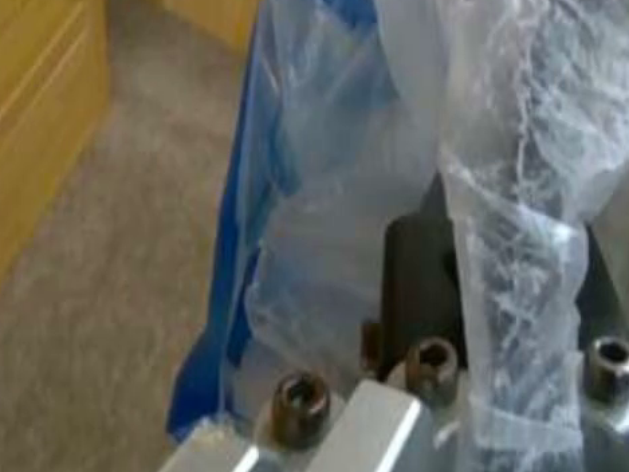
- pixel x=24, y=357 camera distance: 42.0 cm.
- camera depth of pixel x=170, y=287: 45.4 cm.
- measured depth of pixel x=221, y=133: 51.2 cm.
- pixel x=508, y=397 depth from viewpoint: 9.4 cm.
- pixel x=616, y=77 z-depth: 10.3 cm.
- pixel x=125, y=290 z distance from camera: 44.8 cm.
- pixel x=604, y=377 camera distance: 9.3 cm.
